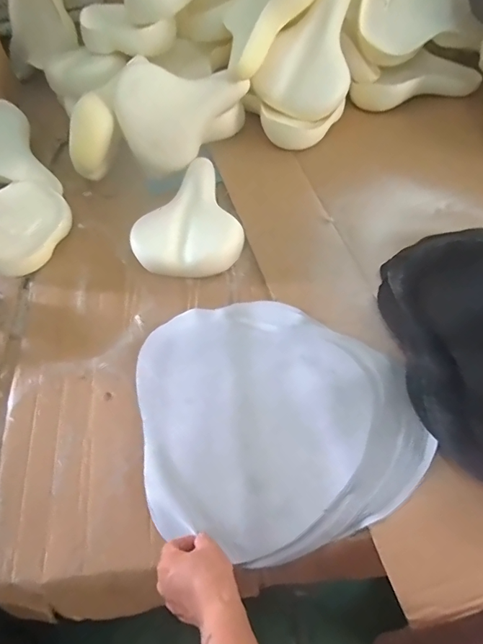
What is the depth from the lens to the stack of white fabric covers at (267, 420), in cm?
60.0
